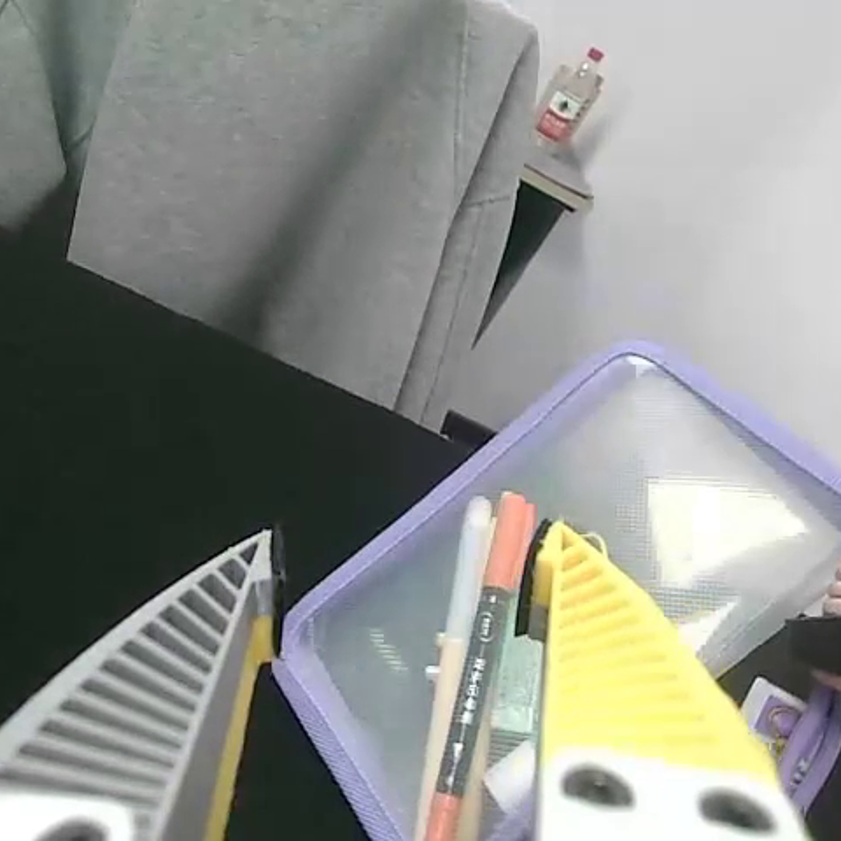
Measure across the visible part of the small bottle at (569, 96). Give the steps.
Real size: about 9.5 cm
Edges: (548, 84), (587, 108)
Size in pixels = sqrt((587 - 548)^2 + (108 - 84)^2) = 46 px
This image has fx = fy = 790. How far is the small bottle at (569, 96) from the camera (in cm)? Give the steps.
Distance = focal length * real size / size in pixels = 790 * 9.5 / 46 = 163.2 cm
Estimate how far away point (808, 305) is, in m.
1.210
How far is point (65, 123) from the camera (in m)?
0.488
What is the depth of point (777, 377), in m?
1.224
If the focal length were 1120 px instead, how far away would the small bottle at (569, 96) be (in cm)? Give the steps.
Distance = focal length * real size / size in pixels = 1120 * 9.5 / 46 = 231.3 cm
